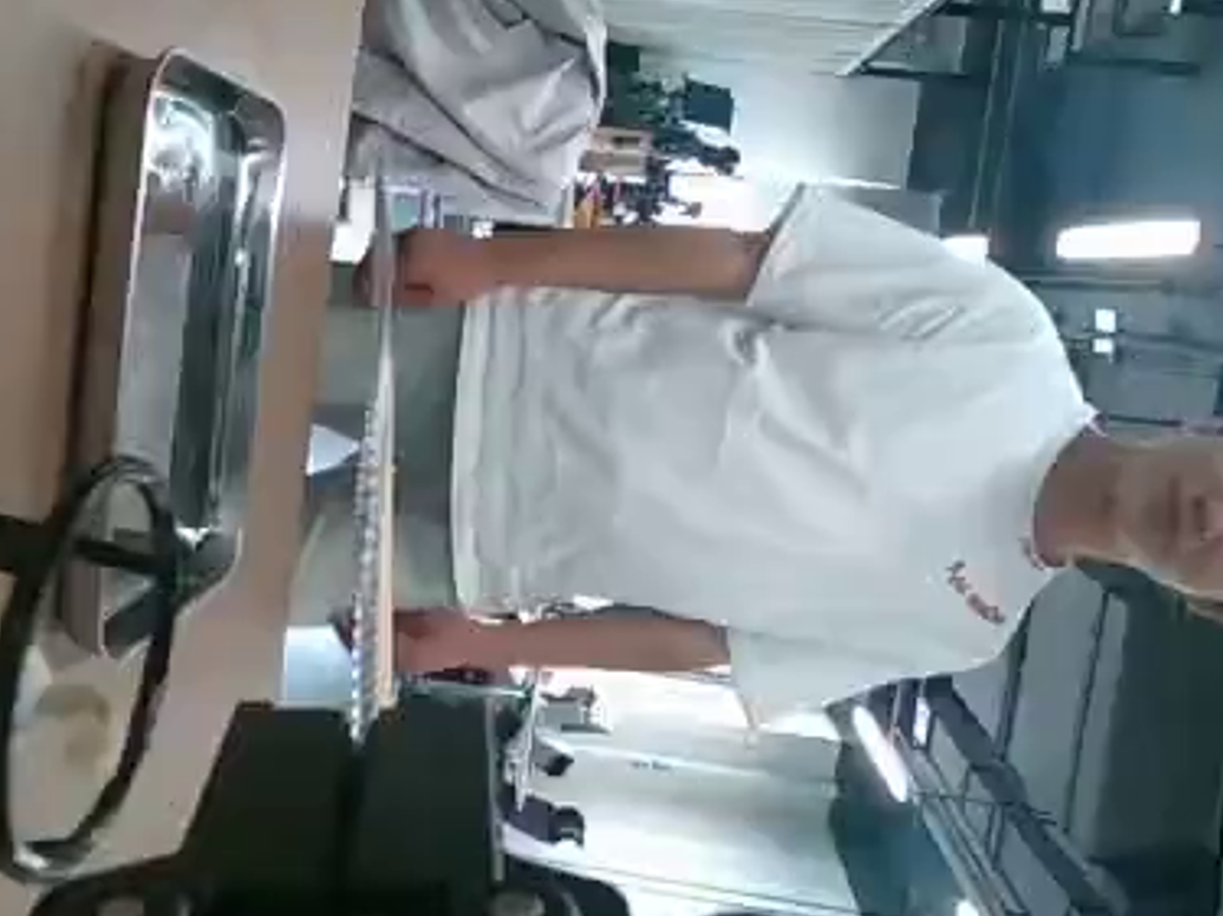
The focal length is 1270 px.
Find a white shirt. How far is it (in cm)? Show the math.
Location: (803, 471)
Edge pixels: (466, 327), (1033, 552)
Size in pixels = √((1033 − 466)² + (552 − 327)²) = 610 px
True size ≈ 59.2 cm
Distance = focal length × true size ÷ size in pixels = 1270 × 59.2 ÷ 610 = 123.3 cm
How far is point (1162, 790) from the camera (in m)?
4.77
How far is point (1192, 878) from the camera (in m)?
4.66
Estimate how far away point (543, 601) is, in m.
1.31
